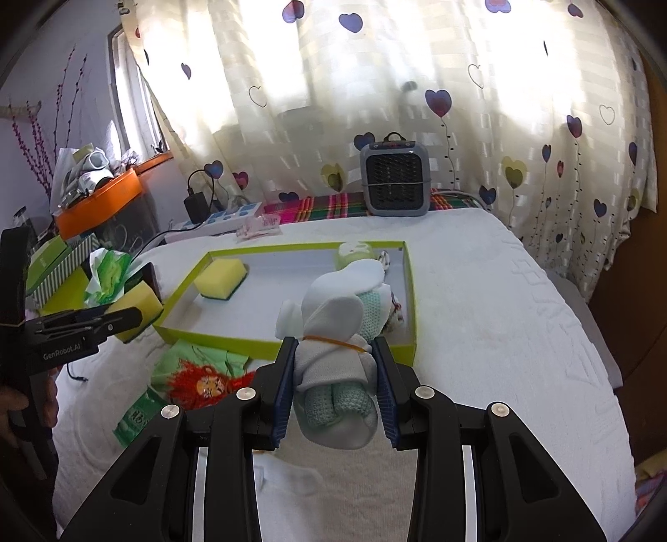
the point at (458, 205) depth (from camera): 45.3 centimetres.
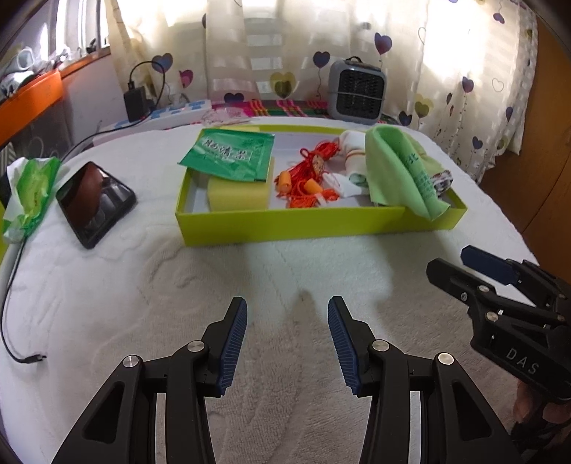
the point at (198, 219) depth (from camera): 14.3 centimetres.
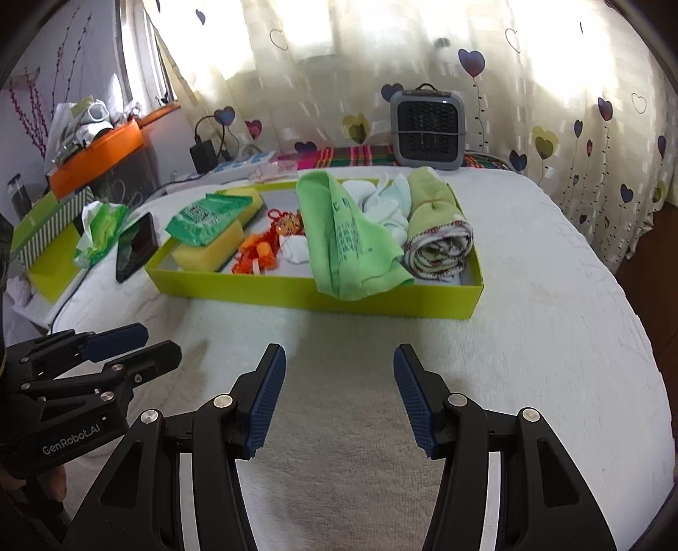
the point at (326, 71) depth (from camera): 38.0 centimetres.
